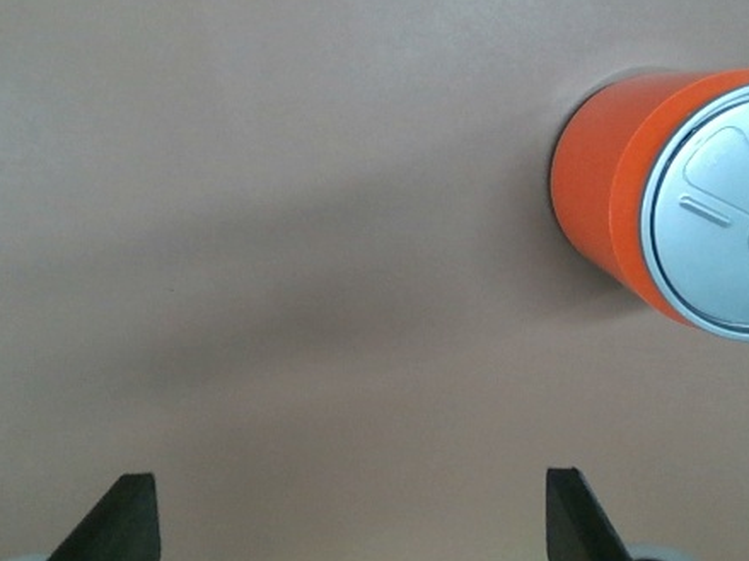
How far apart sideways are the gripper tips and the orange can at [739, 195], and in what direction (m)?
0.225 m to the right.
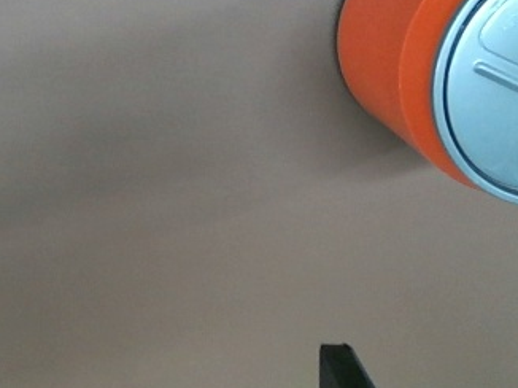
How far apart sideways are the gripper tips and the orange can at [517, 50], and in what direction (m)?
0.211 m to the right.
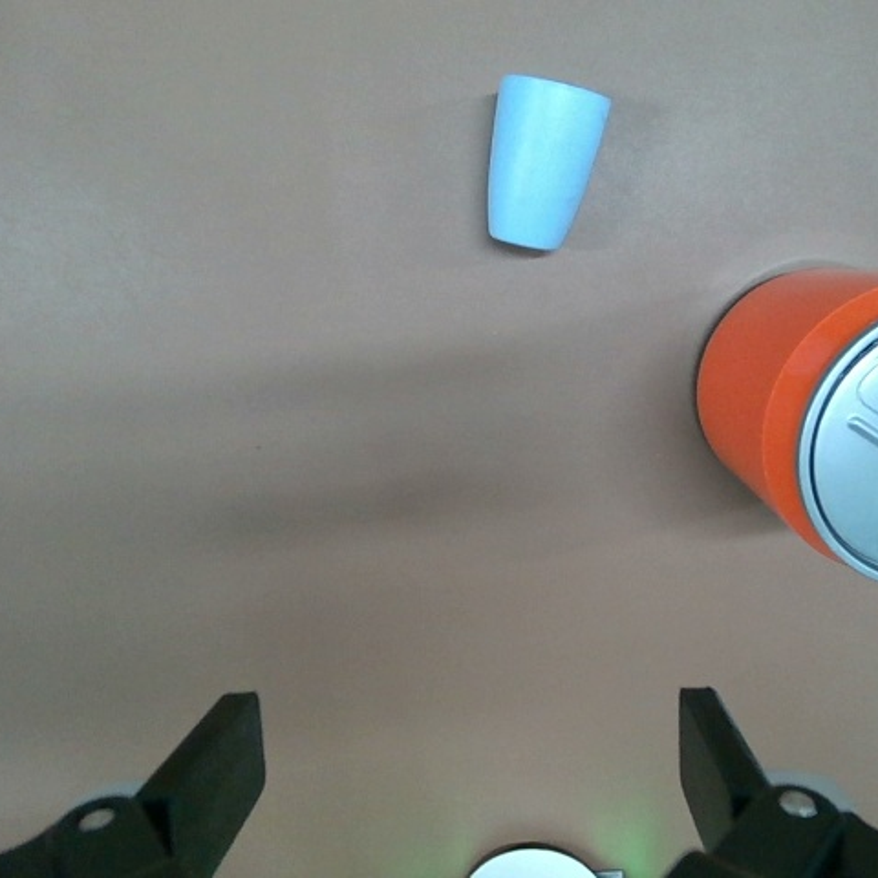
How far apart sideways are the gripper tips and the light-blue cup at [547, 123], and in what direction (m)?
0.034 m to the right.
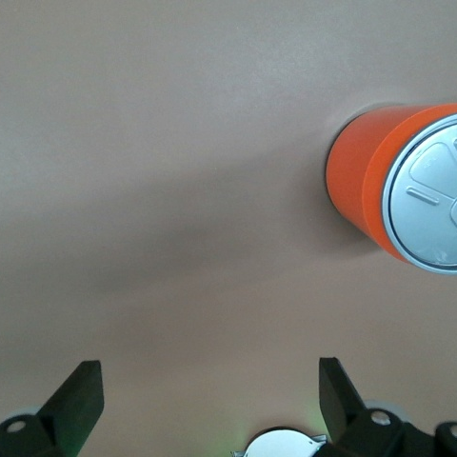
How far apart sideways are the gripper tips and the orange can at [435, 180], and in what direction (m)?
0.209 m to the right.
